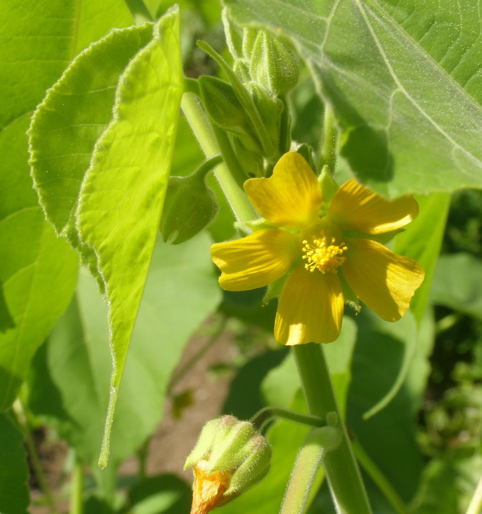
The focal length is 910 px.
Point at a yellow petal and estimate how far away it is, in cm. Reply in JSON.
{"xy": [370, 209], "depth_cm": 10.7}
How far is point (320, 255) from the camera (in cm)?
11.3
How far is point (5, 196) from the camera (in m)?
0.13
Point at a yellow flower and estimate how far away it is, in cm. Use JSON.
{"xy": [321, 252], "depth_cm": 11.3}
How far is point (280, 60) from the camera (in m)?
0.11
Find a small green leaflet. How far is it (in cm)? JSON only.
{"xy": [132, 184], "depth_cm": 8.8}
